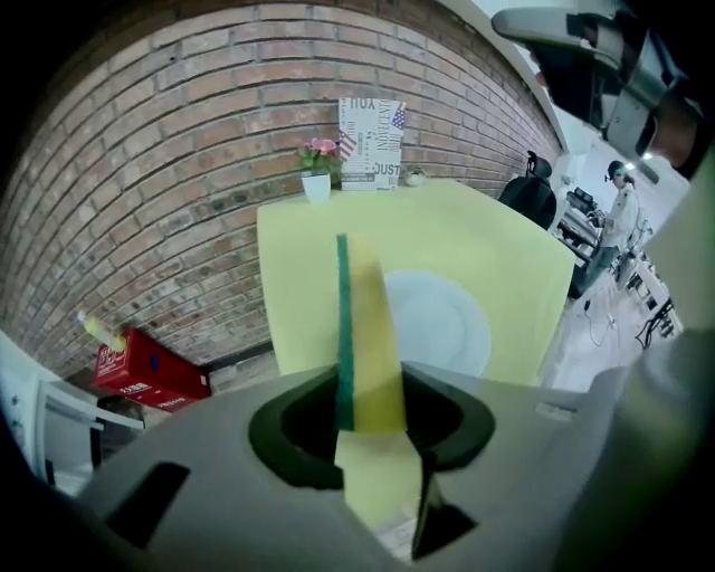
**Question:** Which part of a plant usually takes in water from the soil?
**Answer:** The roots

**Question:** At what distance from the camera does the surface at <486, 149> appear, in millimeters? Answer in JSON.
**Answer:** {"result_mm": 615}

**Question:** how far is it the plate @ <437, 325> to the surface at <486, 149>
[millimeters] Answer in JSON.
**Answer:** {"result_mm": 1038}

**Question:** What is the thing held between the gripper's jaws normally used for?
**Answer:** Scrubbing dishes and surfaces

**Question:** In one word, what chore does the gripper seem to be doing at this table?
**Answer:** Cleaning

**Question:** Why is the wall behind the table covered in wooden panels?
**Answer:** It's actually a brick wall.

**Question:** If you measured from the camera, would the surface at <372, 336> or the surface at <322, 340> be closer? Answer in JSON.
**Answer:** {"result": "surface at <372, 336>"}

